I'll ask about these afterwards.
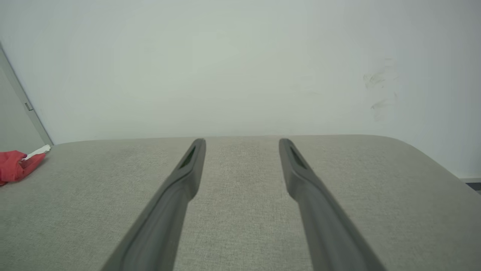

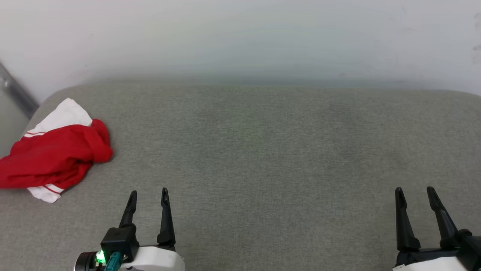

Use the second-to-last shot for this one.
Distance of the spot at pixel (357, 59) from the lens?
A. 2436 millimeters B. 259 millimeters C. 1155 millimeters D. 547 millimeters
D.
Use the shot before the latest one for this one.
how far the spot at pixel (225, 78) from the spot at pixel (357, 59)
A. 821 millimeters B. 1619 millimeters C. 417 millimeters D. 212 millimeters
C.
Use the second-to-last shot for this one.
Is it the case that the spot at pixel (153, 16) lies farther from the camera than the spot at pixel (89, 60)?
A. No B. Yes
A.
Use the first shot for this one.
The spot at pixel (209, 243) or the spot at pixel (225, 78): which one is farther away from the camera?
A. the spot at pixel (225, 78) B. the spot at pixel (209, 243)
A.
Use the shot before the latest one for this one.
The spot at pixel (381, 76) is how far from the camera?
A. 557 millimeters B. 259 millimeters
A.
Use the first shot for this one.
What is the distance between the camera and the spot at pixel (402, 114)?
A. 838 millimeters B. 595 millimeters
B.
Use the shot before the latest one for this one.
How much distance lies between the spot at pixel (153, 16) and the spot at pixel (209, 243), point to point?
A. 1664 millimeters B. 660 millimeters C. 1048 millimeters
B.
